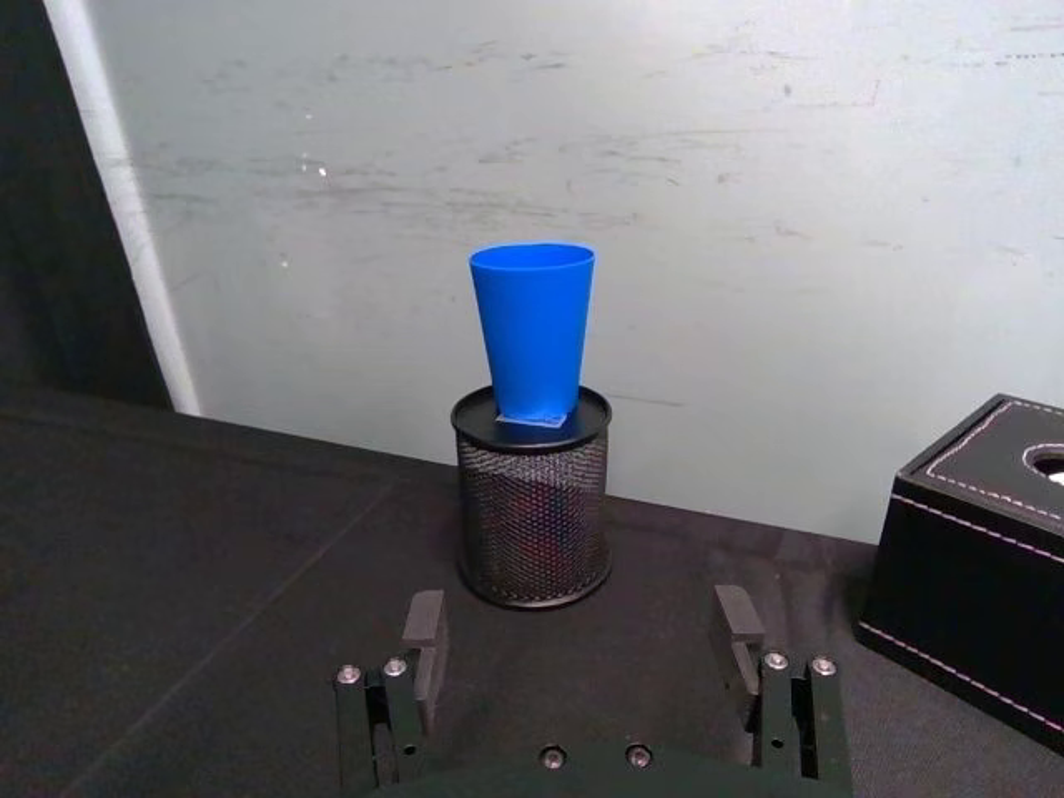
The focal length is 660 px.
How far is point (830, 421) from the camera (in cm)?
62.9
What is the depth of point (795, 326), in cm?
60.6
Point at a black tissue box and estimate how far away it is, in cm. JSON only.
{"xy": [966, 597], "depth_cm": 27.0}
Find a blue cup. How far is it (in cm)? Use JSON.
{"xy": [534, 286], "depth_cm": 30.2}
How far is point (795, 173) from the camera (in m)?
0.56
